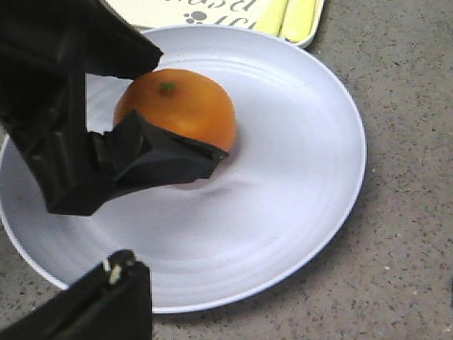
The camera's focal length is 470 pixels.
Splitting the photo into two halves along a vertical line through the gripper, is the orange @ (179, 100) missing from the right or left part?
Right.
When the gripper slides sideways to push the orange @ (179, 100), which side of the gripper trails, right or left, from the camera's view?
Right.
